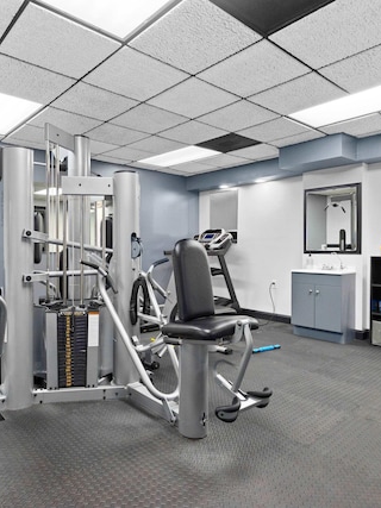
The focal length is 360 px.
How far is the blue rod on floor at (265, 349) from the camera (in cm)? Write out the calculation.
Edge pixels: (252, 351), (281, 345)
Actual span: about 35.7 cm
Span in pixels = sqrt((281 - 252)^2 + (351 - 345)^2) = 30 px
Distance = focal length * actual span / span in pixels = 360 * 35.7 / 30 = 428.4 cm
